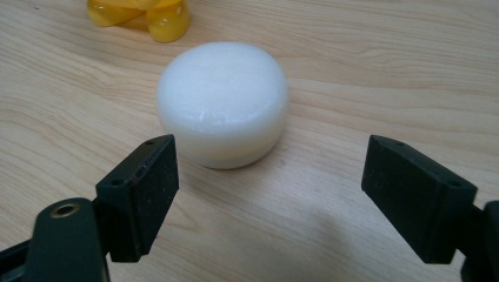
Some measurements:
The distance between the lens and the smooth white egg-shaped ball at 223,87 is 119 mm.
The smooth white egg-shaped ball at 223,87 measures 61 mm across.
